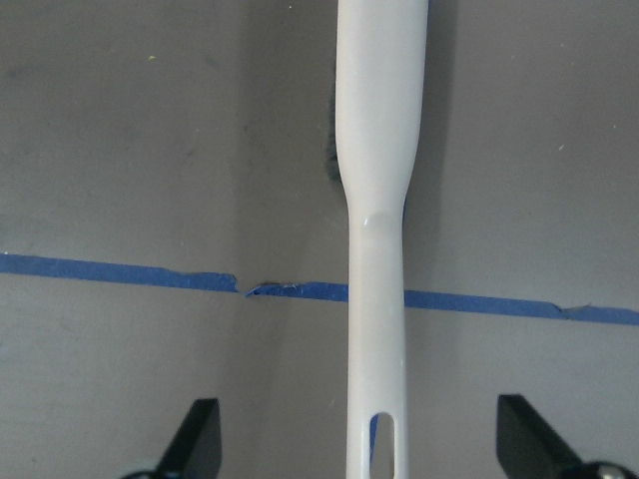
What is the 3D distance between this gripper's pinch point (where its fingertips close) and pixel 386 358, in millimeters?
40

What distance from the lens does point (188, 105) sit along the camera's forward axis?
0.237 meters

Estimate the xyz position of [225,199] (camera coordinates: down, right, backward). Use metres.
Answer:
(-0.022, -0.051, -0.245)

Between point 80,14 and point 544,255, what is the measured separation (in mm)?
280

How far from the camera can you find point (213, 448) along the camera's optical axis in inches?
5.41

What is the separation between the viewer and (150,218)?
0.793ft

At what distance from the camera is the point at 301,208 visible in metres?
0.250

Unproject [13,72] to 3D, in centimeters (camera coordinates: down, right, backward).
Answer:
(-8.3, -15.1, -22.6)

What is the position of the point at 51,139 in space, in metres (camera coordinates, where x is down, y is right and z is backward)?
(-0.051, -0.135, -0.231)

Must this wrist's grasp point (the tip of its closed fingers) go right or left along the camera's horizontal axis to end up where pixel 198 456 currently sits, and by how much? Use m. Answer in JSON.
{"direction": "left", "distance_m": 0.044}

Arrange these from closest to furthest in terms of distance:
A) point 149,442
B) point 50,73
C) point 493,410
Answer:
point 50,73
point 149,442
point 493,410

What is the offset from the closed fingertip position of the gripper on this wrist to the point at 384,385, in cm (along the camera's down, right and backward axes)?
(0.3, 1.5, -3.5)

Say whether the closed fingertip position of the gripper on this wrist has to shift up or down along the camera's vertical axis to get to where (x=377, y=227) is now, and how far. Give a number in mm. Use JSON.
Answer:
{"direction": "up", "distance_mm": 64}

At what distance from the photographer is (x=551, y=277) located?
27.4cm

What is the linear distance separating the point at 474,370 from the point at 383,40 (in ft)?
0.627

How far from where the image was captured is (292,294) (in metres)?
0.256

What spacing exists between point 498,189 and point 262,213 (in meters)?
0.134

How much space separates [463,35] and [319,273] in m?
0.151

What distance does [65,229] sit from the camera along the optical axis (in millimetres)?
237

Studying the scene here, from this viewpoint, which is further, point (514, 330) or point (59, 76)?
point (514, 330)

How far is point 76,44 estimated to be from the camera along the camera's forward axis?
0.748ft

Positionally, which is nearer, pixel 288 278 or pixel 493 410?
pixel 288 278

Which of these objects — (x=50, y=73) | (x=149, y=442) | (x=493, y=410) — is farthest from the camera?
(x=493, y=410)

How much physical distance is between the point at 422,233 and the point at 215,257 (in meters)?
0.115

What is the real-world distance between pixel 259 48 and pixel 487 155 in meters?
0.137

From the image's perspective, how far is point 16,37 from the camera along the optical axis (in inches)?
8.83
